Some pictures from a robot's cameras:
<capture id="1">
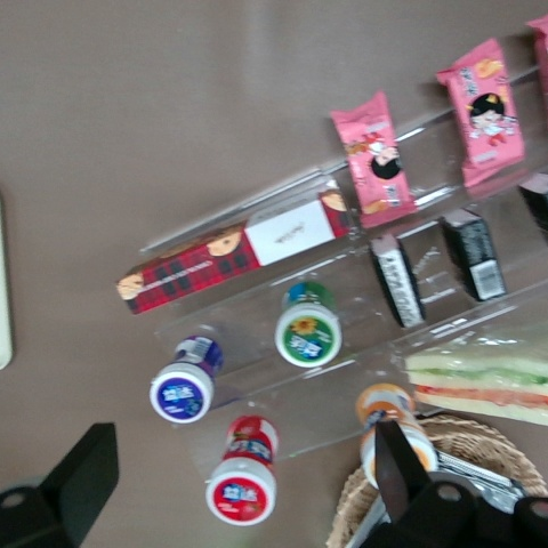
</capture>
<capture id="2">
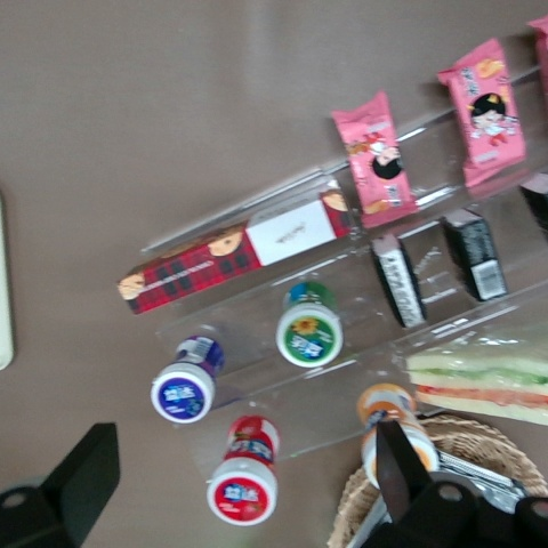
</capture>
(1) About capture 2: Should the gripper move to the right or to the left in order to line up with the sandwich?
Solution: right
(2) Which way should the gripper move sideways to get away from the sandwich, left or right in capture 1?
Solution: left
